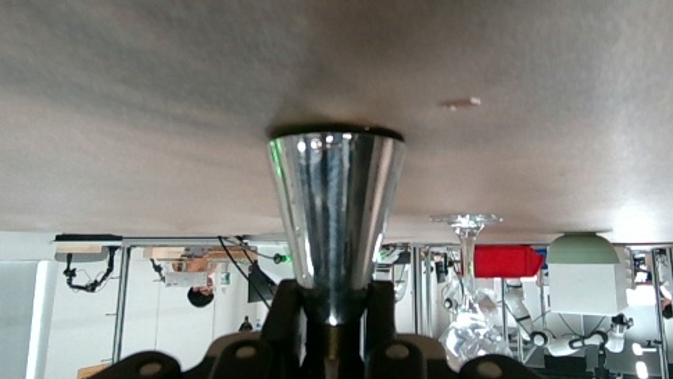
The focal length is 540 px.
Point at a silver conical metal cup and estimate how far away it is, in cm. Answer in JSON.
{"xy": [333, 174], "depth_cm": 13.8}
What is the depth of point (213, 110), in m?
0.126
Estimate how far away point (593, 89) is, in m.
0.112
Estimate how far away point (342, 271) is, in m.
0.139
